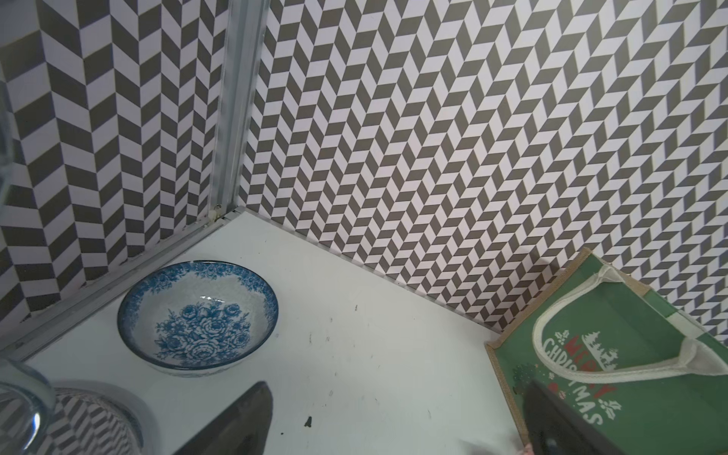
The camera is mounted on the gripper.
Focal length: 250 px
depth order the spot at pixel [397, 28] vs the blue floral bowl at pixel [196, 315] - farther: the spot at pixel [397, 28]
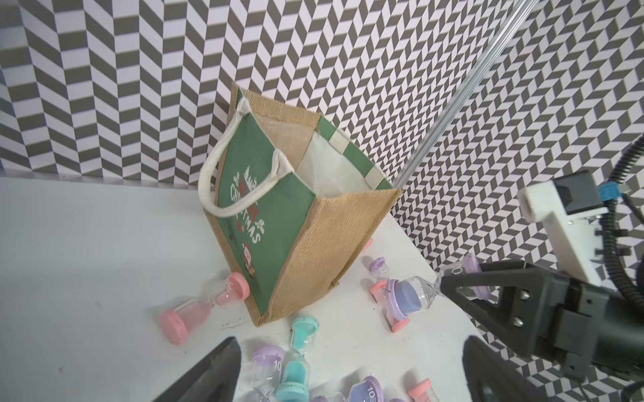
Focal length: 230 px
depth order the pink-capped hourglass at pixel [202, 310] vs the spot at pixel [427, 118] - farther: the spot at pixel [427, 118]
